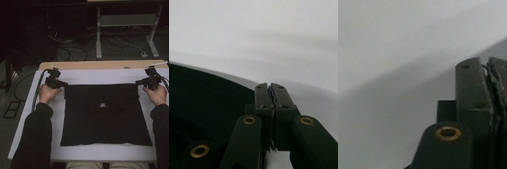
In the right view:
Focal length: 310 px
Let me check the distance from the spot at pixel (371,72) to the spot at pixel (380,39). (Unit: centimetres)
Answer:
1.6 cm
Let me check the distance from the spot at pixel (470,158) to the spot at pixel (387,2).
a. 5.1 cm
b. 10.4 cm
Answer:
b.
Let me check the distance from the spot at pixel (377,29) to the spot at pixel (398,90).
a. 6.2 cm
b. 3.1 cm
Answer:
b.
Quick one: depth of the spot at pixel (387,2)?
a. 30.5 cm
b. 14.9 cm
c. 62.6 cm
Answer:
b.
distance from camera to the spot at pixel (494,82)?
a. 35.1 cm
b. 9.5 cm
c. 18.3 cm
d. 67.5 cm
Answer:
b.
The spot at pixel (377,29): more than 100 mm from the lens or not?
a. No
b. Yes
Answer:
b.
